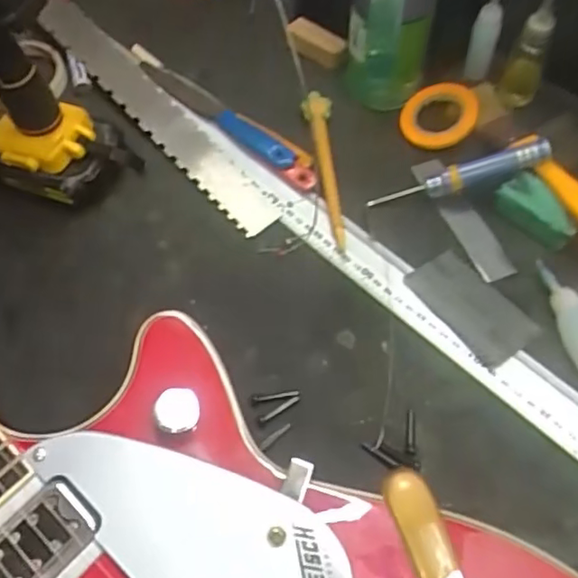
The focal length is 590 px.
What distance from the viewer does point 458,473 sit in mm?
357

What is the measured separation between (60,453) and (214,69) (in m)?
0.36

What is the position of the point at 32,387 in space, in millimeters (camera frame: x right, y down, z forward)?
(-171, 66, 395)

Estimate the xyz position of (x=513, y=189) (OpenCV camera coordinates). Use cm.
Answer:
(16.5, -7.3, 43.6)

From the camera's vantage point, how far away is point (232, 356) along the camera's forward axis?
1.306 feet

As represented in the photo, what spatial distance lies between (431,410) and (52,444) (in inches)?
8.83

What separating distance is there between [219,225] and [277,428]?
0.540 ft

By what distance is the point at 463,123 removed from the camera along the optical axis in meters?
0.48

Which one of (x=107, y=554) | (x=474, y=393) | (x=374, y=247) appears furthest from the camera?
(x=374, y=247)

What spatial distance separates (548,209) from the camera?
42.9 centimetres

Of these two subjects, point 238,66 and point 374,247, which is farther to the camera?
point 238,66

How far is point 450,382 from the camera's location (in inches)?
15.34

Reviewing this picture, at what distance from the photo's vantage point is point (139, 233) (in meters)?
0.45

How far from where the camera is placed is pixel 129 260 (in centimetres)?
43.7

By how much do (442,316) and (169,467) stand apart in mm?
217

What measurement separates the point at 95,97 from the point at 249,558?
1.368 ft

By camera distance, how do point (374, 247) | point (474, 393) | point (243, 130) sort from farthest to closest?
point (243, 130) > point (374, 247) > point (474, 393)

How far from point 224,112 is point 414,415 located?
29.3 cm

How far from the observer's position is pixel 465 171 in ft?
1.45

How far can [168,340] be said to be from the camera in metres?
0.34

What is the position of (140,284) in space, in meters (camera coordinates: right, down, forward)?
(-0.108, -0.004, 0.429)

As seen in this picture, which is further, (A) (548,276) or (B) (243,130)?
(B) (243,130)

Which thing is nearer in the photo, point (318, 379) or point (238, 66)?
point (318, 379)
